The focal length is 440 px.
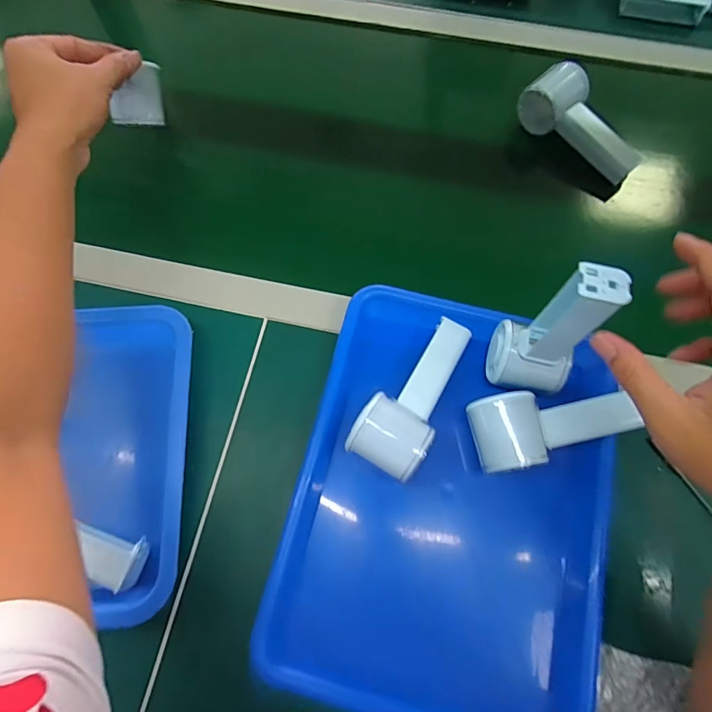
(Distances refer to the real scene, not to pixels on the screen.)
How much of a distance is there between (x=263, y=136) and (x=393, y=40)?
0.28 metres

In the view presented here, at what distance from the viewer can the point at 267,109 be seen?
0.83 metres

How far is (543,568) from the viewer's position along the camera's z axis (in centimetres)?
36.7

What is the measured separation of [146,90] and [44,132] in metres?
0.20

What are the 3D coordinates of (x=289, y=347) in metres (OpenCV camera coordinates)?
(-0.064, -0.009, 0.433)

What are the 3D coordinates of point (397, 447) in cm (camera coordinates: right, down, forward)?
(3.3, 7.2, 34.9)

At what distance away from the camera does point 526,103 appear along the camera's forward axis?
52.7cm

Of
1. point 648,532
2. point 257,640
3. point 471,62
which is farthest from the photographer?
point 471,62

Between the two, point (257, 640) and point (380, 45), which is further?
point (380, 45)

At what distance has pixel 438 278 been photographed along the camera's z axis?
85.0 cm

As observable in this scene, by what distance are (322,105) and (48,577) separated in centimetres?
83.8

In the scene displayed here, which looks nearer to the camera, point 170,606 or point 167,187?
point 170,606

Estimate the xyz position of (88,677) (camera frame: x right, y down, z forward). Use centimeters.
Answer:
(-11.9, 14.3, 19.8)

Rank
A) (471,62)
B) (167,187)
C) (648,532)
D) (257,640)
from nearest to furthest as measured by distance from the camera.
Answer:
(257,640), (648,532), (471,62), (167,187)

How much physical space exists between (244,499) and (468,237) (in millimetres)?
596

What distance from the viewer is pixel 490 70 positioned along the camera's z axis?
0.72m

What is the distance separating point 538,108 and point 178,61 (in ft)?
1.94

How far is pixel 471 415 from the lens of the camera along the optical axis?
37.6 cm

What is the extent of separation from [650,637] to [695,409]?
243 millimetres

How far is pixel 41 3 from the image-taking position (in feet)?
4.35

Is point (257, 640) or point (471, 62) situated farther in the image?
point (471, 62)

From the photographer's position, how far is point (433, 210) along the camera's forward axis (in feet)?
2.69

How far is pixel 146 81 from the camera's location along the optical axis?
0.47 meters
